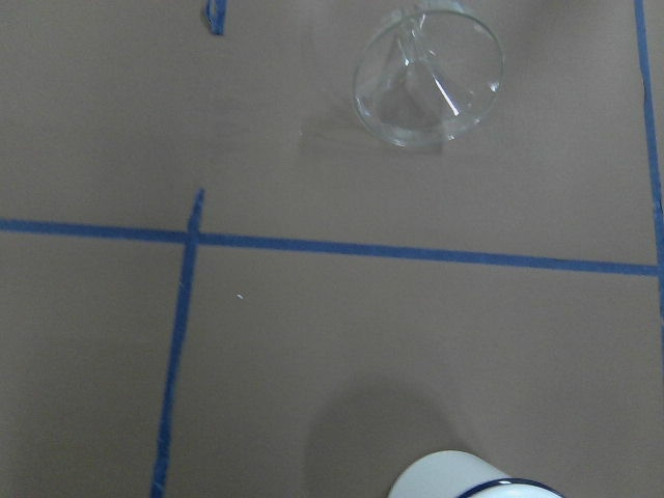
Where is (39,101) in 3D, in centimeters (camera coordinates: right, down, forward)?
(-23.1, -11.9, 38.0)

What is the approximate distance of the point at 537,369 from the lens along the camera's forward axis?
15.75 inches

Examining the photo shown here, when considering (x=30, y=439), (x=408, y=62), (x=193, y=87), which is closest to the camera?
(x=30, y=439)

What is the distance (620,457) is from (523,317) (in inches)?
5.47

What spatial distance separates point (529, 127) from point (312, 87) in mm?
201

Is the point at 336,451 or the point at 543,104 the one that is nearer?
the point at 336,451

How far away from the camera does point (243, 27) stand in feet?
1.37

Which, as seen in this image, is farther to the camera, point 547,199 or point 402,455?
point 547,199

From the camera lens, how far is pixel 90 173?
37.6cm

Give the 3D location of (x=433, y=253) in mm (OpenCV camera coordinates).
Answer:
(85, 2, 405)

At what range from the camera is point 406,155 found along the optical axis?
41.7cm

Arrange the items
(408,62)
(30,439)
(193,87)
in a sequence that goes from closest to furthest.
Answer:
(30,439) < (193,87) < (408,62)

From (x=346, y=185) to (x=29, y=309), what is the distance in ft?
0.85

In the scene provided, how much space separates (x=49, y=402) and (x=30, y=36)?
0.947ft

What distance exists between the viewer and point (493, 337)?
0.40 m

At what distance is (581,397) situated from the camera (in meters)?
0.40

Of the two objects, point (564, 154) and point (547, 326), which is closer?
point (547, 326)

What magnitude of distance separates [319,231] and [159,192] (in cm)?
13.0

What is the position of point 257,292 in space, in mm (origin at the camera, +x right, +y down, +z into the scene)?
(-58, 32, 378)

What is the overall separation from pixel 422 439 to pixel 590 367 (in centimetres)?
15.9

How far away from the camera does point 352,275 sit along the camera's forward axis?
0.39m

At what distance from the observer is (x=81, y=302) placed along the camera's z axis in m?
0.36

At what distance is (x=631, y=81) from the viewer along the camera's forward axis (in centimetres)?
46.6
